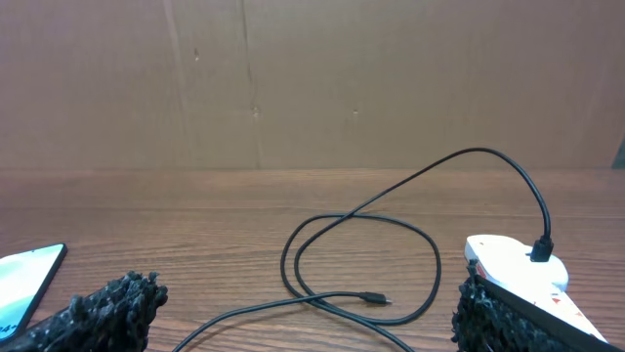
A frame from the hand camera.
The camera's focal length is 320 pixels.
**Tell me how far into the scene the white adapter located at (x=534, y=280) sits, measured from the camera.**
around 27.2cm

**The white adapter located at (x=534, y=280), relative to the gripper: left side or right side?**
right

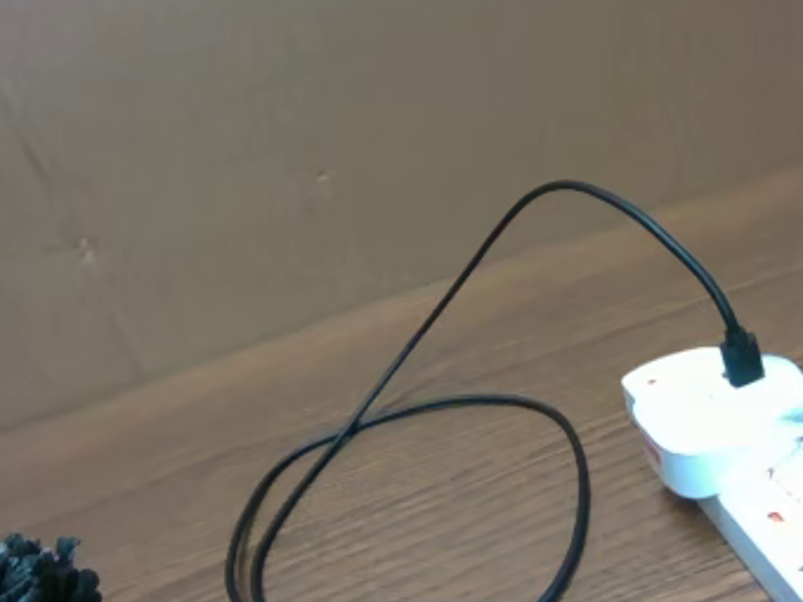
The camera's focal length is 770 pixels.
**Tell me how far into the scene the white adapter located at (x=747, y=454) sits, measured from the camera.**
around 29.8cm

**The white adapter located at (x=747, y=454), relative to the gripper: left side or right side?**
right

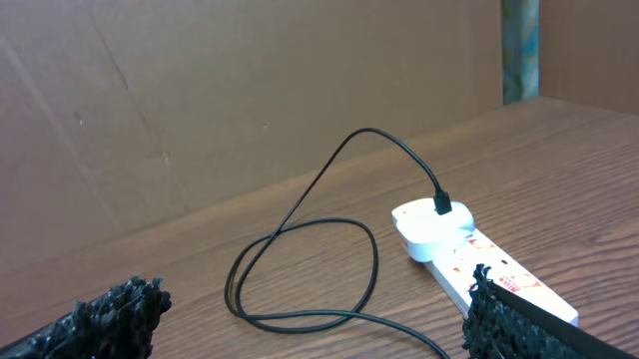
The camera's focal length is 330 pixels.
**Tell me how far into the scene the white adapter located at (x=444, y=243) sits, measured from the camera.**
around 29.8cm

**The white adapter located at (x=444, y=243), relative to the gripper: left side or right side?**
right

